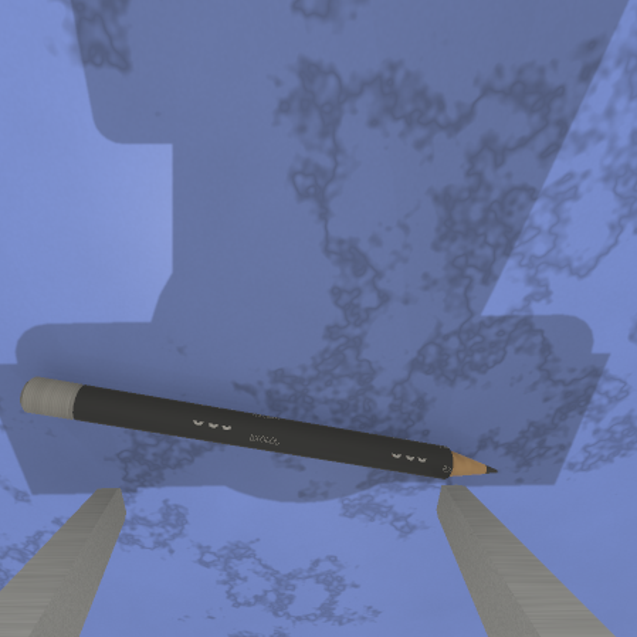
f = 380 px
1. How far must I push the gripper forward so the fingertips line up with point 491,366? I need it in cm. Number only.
0.8
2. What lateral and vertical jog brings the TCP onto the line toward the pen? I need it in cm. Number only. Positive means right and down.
(-0.9, -2.3)
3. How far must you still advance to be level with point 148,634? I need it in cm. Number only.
1.2
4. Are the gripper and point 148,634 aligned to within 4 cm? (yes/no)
no
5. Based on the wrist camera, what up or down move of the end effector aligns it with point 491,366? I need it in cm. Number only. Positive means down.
-3.6
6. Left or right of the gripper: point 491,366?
right
